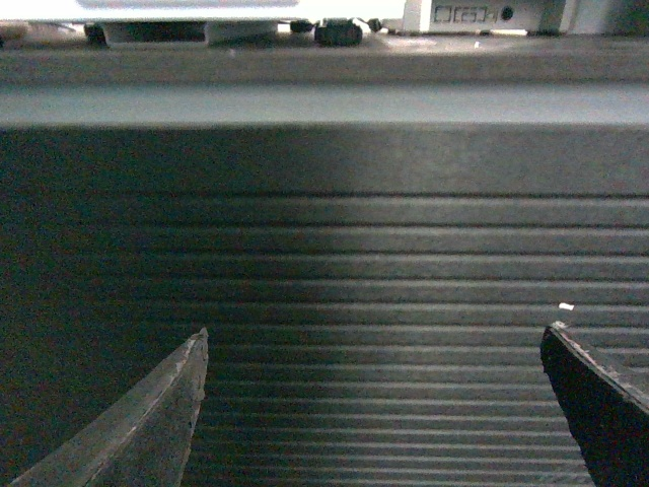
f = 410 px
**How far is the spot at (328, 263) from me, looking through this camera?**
11.9 in.

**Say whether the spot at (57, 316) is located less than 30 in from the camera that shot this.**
Yes.

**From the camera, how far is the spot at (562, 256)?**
11.4 in.

